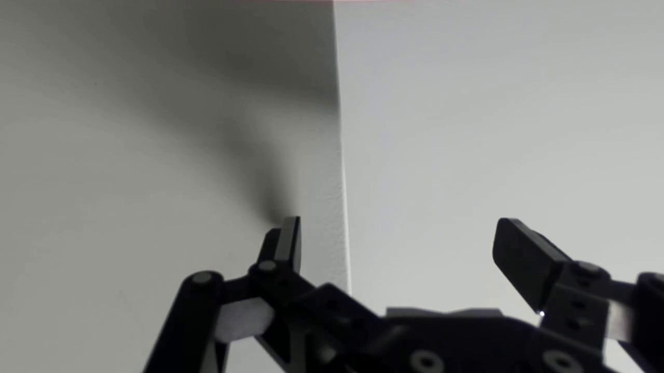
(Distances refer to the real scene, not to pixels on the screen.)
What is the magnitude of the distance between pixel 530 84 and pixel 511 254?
0.226 metres

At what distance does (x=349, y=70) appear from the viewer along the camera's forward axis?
304 mm

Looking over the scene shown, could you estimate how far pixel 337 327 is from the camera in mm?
83

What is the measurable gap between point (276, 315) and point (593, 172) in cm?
33.2

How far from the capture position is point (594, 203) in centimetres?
32.0

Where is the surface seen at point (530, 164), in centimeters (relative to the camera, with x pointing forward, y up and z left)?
(31.4, 1.9, -18.0)

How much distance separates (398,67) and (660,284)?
0.243 metres

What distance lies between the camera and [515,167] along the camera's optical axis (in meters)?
0.314

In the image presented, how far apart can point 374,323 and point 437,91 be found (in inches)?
10.39

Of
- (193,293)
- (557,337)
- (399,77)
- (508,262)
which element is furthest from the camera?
(399,77)

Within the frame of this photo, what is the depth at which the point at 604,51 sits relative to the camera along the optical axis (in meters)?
0.322

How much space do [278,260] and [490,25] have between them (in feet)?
1.025

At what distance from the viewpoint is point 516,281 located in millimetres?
142

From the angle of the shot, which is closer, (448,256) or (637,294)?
(637,294)

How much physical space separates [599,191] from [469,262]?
13.2 centimetres

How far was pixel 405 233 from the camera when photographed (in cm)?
32.0

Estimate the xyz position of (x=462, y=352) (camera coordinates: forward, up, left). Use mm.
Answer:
(79, -37, -30)

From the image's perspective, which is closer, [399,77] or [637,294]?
[637,294]

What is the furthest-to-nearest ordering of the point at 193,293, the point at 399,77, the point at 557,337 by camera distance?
the point at 399,77
the point at 193,293
the point at 557,337

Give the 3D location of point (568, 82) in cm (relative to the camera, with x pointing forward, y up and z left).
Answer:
(31.4, 9.2, -21.4)

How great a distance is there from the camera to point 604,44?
32.4cm

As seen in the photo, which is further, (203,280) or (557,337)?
(203,280)

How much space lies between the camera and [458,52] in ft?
1.026
